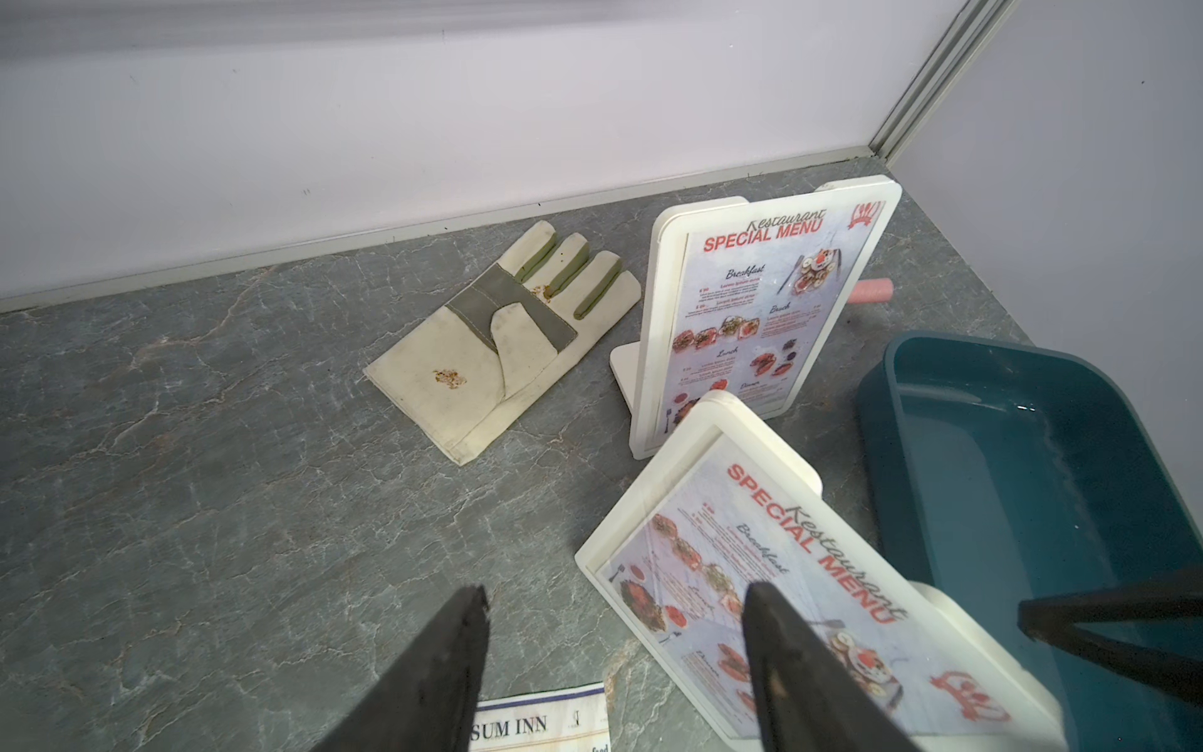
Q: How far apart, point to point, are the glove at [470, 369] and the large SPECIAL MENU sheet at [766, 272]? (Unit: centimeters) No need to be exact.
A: 27 centimeters.
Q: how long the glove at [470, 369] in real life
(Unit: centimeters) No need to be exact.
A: 24 centimeters.
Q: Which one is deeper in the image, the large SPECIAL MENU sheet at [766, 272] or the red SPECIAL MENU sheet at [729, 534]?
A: The large SPECIAL MENU sheet.
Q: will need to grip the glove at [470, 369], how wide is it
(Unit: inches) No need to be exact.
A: 5 inches.
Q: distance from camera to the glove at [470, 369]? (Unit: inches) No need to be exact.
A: 16 inches.
